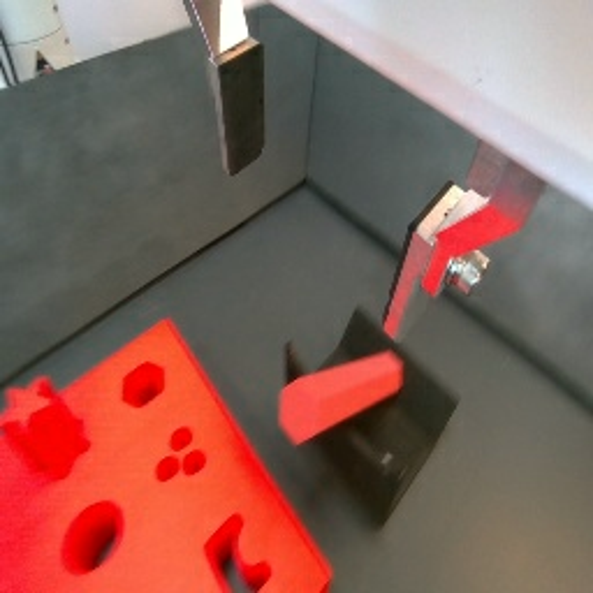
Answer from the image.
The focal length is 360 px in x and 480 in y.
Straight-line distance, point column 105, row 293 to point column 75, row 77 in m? Roughly 0.188 metres
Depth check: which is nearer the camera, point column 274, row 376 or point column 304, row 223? Point column 274, row 376
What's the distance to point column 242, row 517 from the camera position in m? Roughly 0.257 metres
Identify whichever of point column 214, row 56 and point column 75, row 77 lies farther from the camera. Point column 75, row 77
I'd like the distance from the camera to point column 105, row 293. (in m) Roughly 0.420 metres
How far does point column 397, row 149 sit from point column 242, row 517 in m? Roughly 0.400 metres
